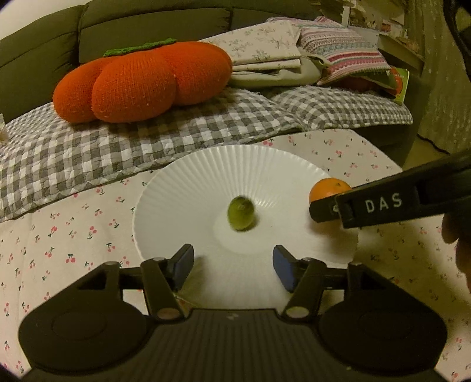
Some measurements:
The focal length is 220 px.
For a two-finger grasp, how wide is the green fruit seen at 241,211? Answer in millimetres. Close to 26 mm.
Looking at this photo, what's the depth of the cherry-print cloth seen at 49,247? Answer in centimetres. It's 19.4 cm away.
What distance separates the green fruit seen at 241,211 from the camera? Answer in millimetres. Close to 206 mm.
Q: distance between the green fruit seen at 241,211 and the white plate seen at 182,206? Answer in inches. I get 2.5 in.
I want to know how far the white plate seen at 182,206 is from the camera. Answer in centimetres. 22.3 cm, roughly.
